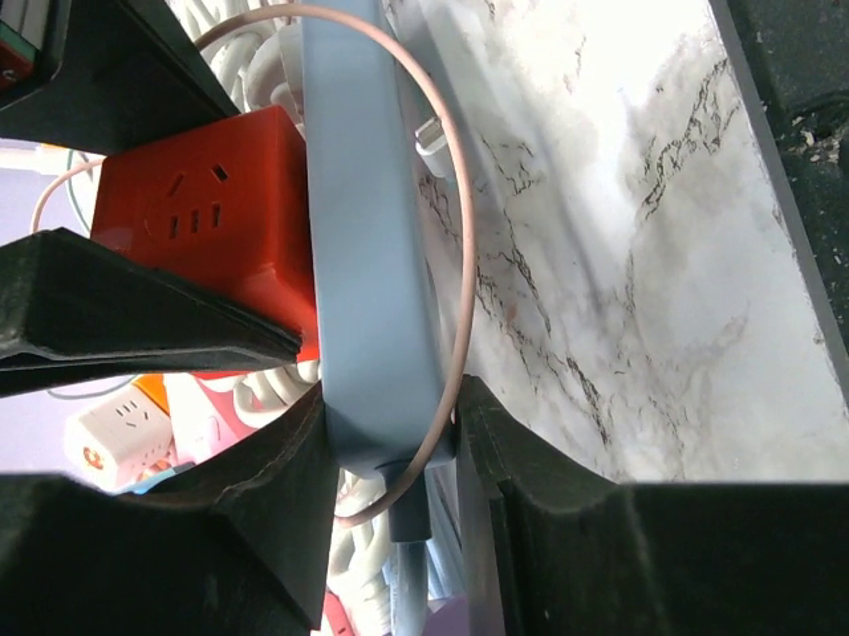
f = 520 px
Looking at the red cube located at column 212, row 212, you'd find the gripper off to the right in this shot.
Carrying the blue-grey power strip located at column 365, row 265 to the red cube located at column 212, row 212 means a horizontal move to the left in the frame.
